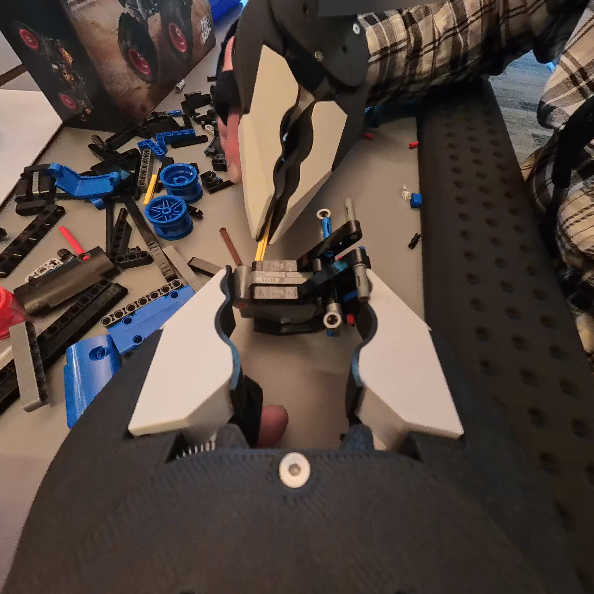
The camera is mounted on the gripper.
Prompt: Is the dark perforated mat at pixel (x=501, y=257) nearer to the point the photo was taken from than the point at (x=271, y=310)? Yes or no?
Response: no

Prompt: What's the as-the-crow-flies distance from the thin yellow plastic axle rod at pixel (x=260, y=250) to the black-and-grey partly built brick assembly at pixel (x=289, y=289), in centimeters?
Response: roughly 3.1 cm

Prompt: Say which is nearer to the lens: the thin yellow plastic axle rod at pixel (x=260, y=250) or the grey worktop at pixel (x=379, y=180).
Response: the thin yellow plastic axle rod

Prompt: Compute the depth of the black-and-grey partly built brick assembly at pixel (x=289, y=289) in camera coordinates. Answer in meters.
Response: roughly 0.134 m

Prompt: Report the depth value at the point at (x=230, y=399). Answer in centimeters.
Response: roughly 7.1 cm

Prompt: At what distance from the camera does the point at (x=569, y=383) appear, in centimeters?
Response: roughly 14.7 cm

